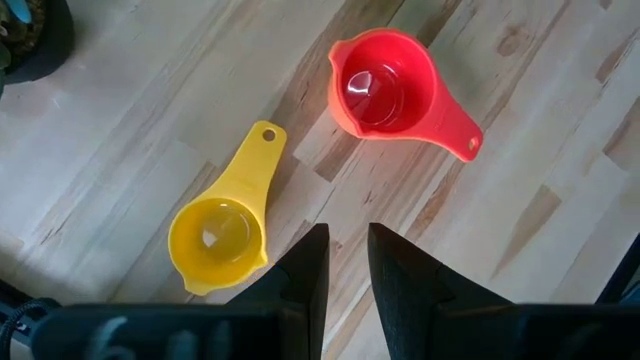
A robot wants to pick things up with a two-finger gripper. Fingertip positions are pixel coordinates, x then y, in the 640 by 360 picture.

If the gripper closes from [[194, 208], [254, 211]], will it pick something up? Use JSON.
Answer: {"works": false, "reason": "too_narrow"}

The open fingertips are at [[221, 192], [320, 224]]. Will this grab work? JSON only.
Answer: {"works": false, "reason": "finger_hits_object"}

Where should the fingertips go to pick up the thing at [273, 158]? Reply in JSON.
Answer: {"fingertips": [[176, 195], [279, 209]]}

